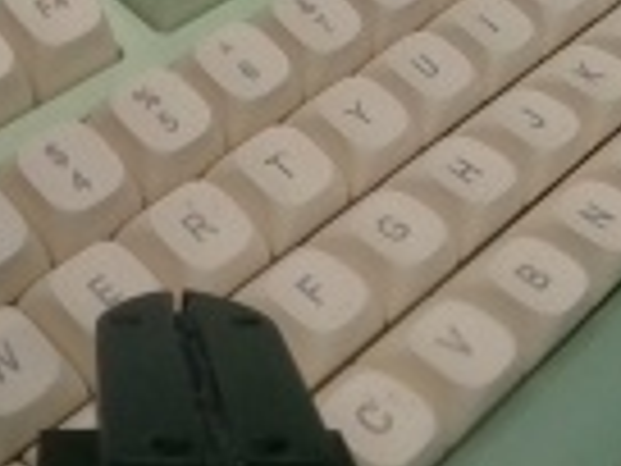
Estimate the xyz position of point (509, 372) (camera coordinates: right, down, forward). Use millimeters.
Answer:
(27, 20, 149)

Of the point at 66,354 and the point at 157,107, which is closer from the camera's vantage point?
the point at 66,354

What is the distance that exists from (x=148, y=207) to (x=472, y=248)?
2.07 inches

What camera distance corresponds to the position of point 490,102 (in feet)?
0.63

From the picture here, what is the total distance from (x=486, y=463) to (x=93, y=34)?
0.09 m

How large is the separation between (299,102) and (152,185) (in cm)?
3.4

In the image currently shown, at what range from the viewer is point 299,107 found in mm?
175

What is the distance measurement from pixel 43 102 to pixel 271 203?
4.2cm

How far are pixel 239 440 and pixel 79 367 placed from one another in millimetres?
59

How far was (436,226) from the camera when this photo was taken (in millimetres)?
160

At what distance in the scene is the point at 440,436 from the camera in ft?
0.46

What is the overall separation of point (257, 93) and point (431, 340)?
50mm

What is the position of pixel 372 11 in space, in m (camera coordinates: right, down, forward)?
(0.010, -0.039, 0.189)

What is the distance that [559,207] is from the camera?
0.17 meters

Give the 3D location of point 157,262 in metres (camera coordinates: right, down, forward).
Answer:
(-0.022, 0.004, 0.144)

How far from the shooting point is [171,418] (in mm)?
81

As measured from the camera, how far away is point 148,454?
76mm

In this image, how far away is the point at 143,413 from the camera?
8.1cm

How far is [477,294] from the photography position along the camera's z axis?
0.16 metres
